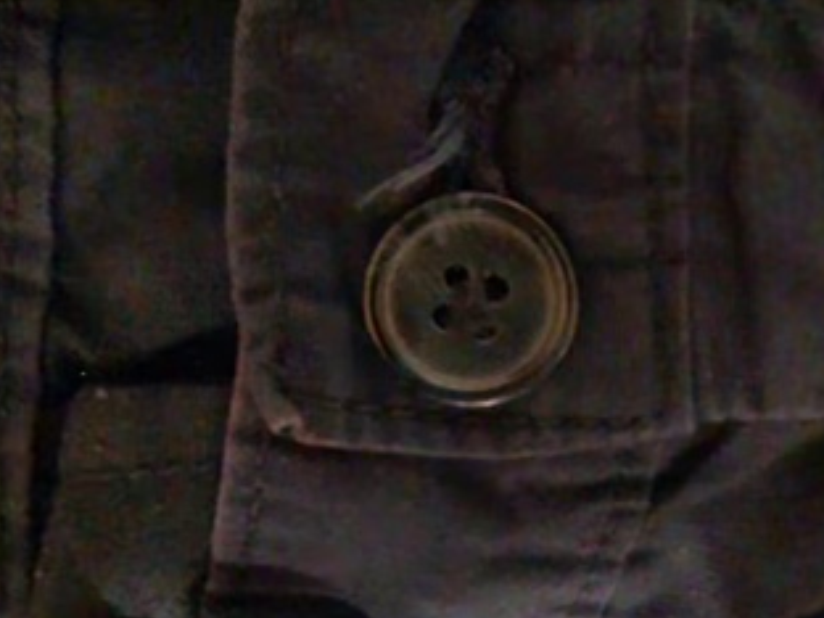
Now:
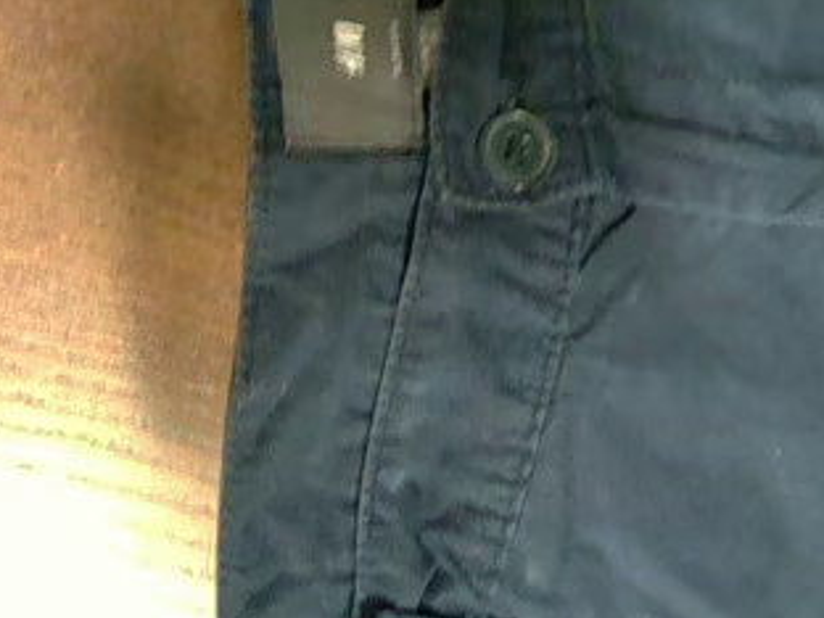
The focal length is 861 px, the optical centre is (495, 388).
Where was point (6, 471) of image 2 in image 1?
out of view
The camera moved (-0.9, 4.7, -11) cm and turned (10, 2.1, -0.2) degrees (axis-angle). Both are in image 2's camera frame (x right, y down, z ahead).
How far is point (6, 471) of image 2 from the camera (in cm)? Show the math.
In image 1: out of view, so can't triangulate
Depth ≈ 17.6 cm
